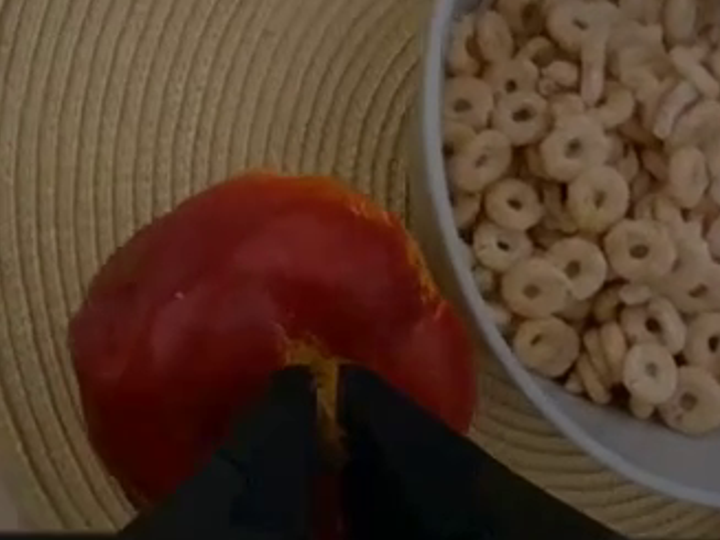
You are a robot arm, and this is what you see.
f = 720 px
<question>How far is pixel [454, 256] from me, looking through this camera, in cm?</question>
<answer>14.3</answer>
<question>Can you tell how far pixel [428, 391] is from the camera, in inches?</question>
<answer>4.6</answer>
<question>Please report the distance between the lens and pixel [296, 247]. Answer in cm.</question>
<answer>11.3</answer>
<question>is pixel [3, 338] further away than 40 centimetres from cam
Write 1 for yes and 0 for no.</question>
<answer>0</answer>
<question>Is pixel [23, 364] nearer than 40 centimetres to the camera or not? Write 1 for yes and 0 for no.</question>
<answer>1</answer>
